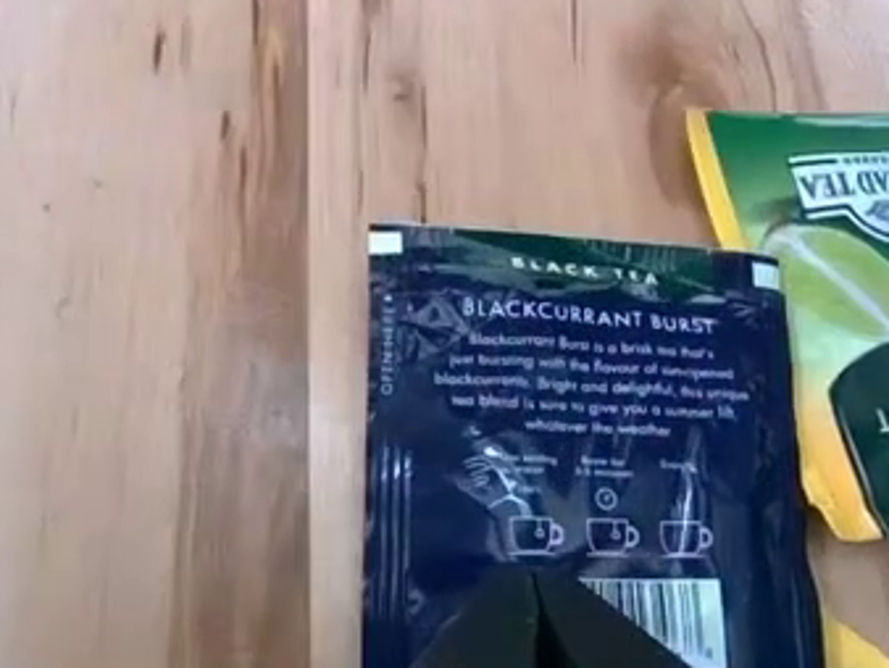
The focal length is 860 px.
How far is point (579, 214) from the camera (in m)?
0.126
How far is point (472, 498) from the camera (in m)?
0.106
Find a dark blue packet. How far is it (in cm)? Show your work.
Position in the image: (585, 448)
Edge pixels: (369, 475), (798, 483)
Apparent size = √((798 − 369)² + (483 − 475)²) = 429 px
Actual size ≈ 5.9 cm
Depth = focal length × actual size / apparent size = 860 × 5.9 / 429 = 11.8 cm
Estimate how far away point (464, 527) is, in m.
0.105
